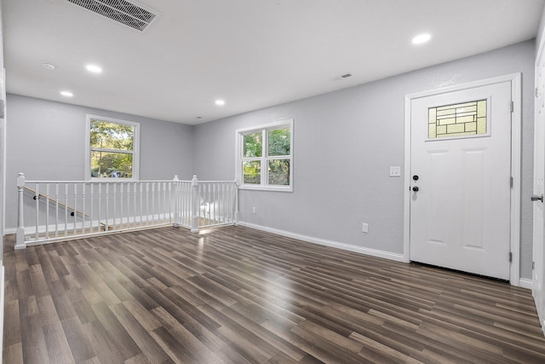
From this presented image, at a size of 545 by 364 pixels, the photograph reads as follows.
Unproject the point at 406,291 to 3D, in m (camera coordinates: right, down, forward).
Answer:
(1.22, 0.99, 2.29)

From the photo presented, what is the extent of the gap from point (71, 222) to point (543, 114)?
6735mm

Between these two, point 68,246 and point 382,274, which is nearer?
point 382,274

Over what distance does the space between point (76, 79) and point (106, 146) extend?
208cm

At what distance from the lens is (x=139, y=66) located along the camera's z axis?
3113 mm

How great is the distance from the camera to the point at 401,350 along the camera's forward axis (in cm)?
147

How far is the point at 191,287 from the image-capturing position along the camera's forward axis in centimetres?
228

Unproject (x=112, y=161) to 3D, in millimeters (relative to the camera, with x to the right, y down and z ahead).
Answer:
(-3451, -442, 5434)

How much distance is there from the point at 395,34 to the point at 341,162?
69.2 inches

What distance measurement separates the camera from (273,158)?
15.8ft

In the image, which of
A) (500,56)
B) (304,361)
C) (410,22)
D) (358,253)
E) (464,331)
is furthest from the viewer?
(358,253)

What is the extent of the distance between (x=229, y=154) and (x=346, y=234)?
3.20 m

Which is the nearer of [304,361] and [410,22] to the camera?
[304,361]

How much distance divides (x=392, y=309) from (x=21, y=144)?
602 centimetres

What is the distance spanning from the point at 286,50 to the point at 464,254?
2.91 m

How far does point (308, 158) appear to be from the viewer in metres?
4.13

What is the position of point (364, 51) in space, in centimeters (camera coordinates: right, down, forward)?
(97, -137, 265)

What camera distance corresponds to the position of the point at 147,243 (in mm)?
3777

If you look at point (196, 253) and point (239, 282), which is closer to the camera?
point (239, 282)

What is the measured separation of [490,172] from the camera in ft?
8.45

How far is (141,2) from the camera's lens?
1.95m

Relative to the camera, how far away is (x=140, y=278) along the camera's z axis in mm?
2469

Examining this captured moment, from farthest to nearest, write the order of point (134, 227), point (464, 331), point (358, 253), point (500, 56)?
point (134, 227), point (358, 253), point (500, 56), point (464, 331)
